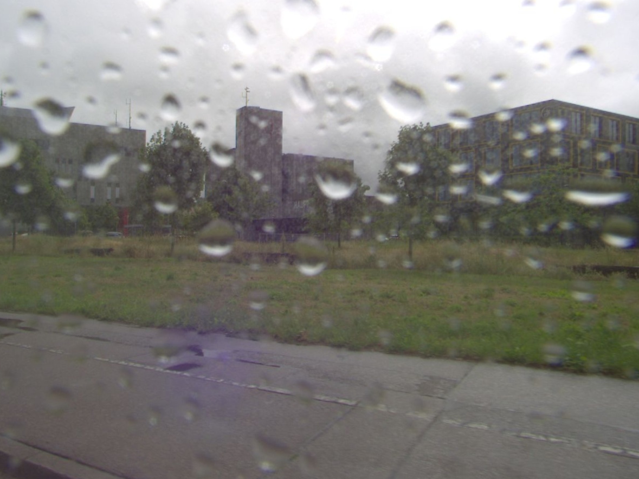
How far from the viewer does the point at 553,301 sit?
1203cm

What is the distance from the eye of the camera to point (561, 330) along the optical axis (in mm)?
8086

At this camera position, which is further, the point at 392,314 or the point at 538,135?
the point at 538,135

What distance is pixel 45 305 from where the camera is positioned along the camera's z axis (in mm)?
9090

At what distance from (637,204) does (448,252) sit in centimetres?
3078

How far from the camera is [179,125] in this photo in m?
25.5

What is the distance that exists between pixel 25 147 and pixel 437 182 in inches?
942

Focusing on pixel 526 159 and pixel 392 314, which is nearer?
pixel 392 314

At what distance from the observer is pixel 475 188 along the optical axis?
69544mm

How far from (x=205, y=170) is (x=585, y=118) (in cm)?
5341

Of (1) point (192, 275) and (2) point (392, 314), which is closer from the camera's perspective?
(2) point (392, 314)

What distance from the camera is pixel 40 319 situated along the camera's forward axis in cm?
822

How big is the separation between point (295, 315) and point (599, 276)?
42.9ft

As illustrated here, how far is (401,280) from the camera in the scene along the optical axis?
53.3 ft

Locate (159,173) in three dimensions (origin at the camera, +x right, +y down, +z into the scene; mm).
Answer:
(-7716, -3045, 24752)

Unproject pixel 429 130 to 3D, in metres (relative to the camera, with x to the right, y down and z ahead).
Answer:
(4.12, -3.99, 20.76)

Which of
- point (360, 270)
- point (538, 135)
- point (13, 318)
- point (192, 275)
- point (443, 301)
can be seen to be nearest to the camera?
point (13, 318)

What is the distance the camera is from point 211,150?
88.6ft

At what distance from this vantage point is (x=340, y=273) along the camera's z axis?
19.2 m

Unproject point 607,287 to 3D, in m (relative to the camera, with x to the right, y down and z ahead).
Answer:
(7.71, 1.23, 15.44)

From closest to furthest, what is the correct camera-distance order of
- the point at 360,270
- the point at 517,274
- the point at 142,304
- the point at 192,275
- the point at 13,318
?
the point at 13,318, the point at 142,304, the point at 192,275, the point at 517,274, the point at 360,270

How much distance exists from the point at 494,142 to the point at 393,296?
60291 mm

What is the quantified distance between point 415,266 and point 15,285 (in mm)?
14227
